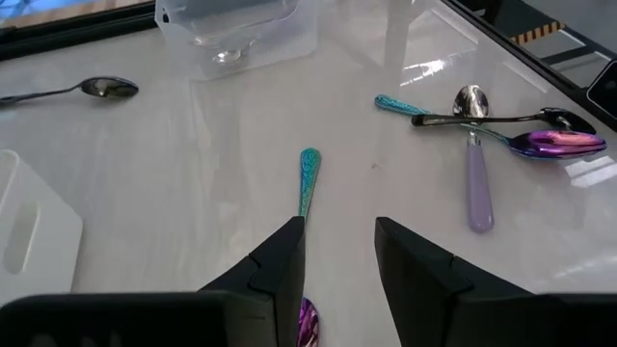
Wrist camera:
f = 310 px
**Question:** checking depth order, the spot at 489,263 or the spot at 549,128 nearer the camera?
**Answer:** the spot at 489,263

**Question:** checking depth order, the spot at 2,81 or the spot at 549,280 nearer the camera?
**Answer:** the spot at 549,280

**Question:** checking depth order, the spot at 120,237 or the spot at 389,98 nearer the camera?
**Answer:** the spot at 120,237

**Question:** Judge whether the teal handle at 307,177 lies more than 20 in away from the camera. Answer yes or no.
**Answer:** no

